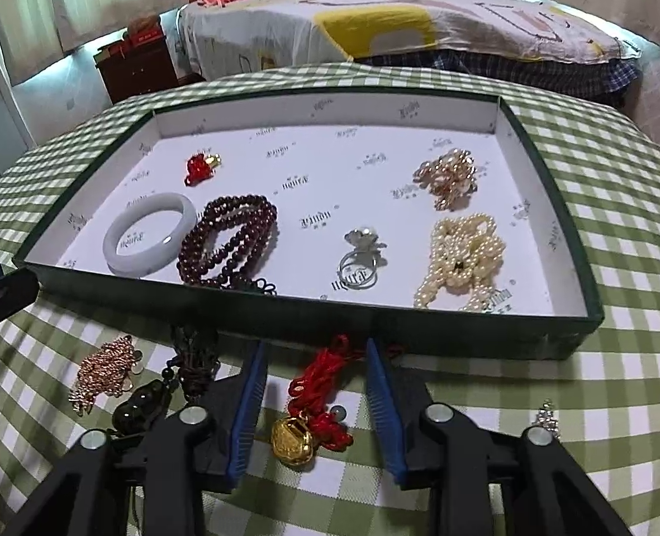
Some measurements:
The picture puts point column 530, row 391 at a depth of 12 cm.
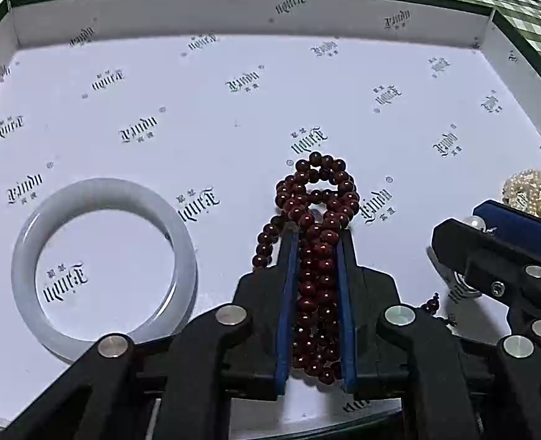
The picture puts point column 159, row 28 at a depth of 20 cm.
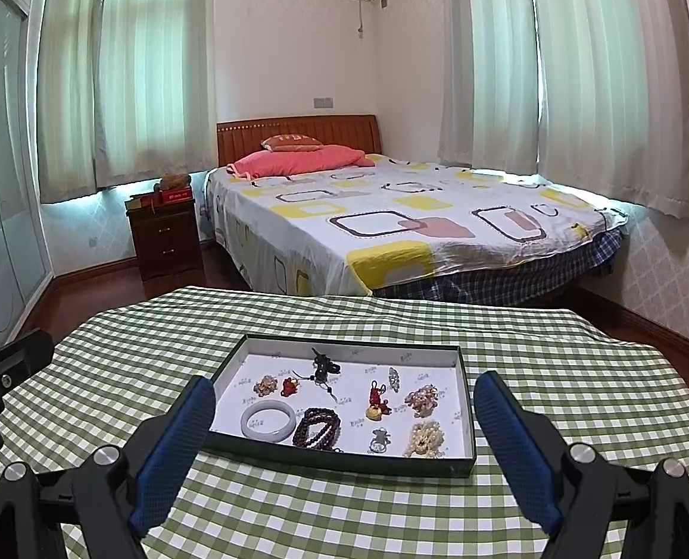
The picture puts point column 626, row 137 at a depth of 116 cm.
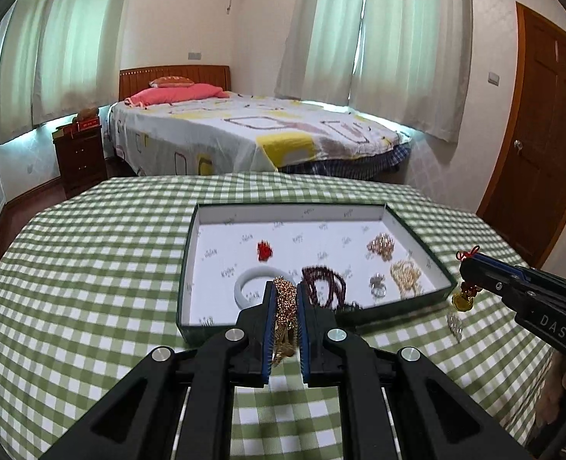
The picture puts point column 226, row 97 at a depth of 201 cm.
